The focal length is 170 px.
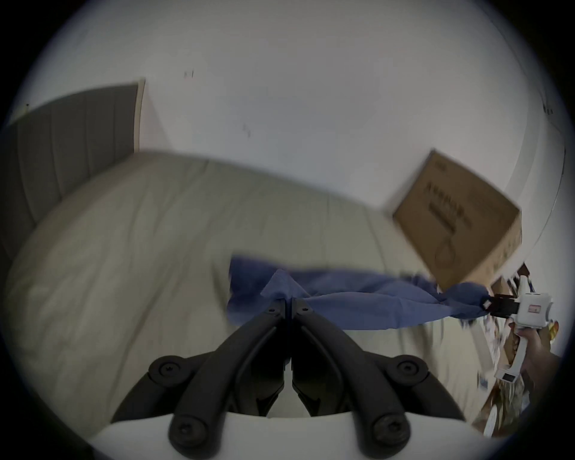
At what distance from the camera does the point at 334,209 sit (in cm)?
65.7

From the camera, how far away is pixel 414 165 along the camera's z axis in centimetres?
71.9

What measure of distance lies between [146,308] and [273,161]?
0.715 metres

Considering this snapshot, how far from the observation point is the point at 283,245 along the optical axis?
401 millimetres

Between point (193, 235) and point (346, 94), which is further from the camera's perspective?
point (346, 94)

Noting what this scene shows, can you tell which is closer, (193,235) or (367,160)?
(193,235)

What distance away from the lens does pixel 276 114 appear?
1.959 ft

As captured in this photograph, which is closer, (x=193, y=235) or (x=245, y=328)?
(x=245, y=328)

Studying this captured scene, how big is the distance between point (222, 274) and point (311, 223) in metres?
0.311

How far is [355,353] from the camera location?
0.051m

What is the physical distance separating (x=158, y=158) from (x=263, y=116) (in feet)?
1.600

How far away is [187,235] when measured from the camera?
32.3cm

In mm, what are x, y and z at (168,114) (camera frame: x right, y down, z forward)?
(-548, -537, 536)

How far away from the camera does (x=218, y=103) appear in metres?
0.545

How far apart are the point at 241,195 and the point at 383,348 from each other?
1.806 ft

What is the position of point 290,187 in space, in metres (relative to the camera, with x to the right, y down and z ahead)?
(0.010, -0.174, 0.676)

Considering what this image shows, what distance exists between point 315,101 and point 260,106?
0.747 feet

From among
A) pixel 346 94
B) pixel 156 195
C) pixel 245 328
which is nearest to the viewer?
pixel 245 328

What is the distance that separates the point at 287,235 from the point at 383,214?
2.263 ft

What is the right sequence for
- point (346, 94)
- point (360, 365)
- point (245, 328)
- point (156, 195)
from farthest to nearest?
point (346, 94), point (156, 195), point (245, 328), point (360, 365)

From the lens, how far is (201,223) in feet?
1.194

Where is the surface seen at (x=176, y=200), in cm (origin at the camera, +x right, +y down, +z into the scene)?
(-30.3, -8.3, 39.5)

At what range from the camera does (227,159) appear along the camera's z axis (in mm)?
710
